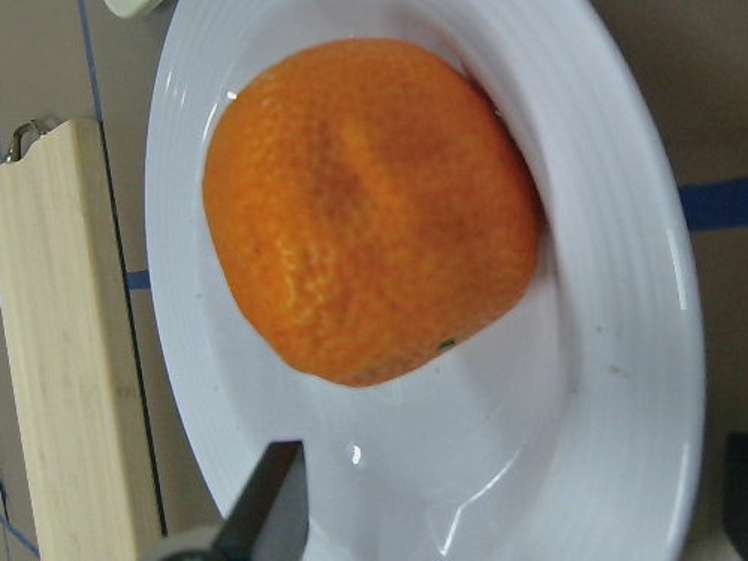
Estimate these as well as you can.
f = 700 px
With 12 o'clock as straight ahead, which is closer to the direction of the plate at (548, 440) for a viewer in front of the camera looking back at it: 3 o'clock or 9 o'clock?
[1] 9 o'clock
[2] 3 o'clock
1
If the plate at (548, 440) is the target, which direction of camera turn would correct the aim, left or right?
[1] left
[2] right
2
